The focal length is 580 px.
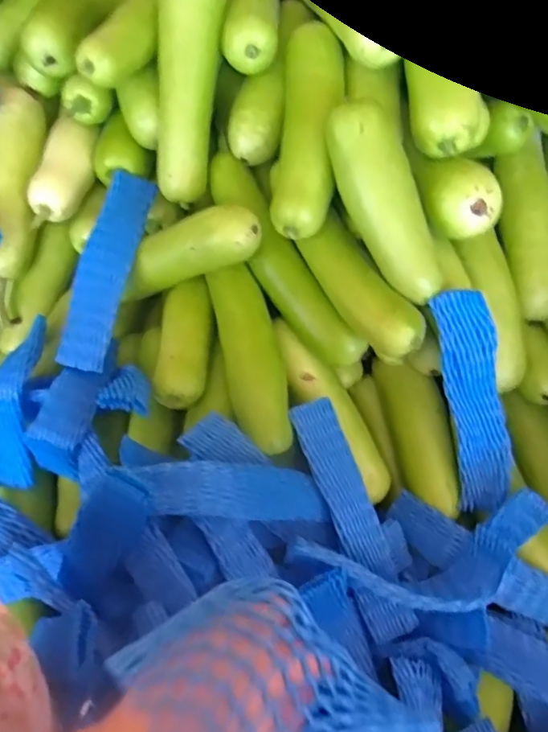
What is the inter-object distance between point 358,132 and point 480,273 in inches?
8.15

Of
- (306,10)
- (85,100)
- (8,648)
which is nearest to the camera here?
(8,648)

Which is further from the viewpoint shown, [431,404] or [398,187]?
[431,404]

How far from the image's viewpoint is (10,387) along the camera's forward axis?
59.4 cm

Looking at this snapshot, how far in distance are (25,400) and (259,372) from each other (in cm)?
24.8

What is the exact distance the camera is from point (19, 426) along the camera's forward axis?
0.613 meters

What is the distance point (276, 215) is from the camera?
56.1 centimetres

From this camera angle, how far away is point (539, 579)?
22.23 inches

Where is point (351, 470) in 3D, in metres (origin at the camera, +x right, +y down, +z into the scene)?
(0.079, 0.106, 0.589)

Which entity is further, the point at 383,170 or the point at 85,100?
the point at 85,100

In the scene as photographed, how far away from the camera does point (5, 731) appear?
13.72 inches

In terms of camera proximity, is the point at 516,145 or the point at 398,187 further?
the point at 516,145

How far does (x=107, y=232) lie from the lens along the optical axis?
24.70 inches

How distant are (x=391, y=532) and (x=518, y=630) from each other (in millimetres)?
148

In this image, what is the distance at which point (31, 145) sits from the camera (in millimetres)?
680

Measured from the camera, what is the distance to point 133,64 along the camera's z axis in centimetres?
59.8

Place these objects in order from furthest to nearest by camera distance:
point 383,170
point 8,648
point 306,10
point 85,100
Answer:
point 85,100 → point 306,10 → point 383,170 → point 8,648

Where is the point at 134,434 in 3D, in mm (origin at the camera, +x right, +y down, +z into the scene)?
(-146, 72, 608)

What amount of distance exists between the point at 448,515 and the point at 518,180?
37.1 centimetres

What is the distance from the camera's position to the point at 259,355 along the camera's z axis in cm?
59.5

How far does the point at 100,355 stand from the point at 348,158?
0.321 meters

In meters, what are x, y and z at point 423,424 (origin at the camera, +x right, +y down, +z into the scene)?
(0.167, 0.065, 0.647)

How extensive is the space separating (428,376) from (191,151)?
355mm
